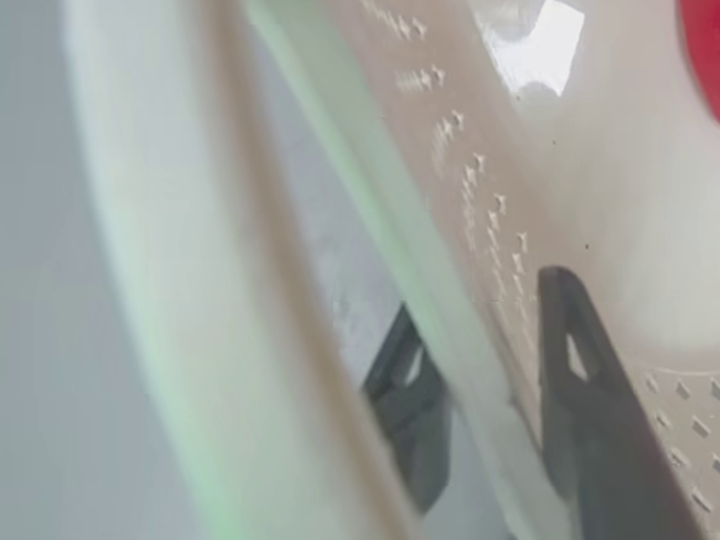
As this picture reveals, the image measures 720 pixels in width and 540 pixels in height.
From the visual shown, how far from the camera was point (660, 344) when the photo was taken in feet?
0.80

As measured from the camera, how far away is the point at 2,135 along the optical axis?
46.9 cm

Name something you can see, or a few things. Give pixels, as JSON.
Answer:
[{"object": "white handle", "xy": [170, 253]}]

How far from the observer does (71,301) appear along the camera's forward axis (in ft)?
1.58

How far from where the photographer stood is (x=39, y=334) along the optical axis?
0.49 metres
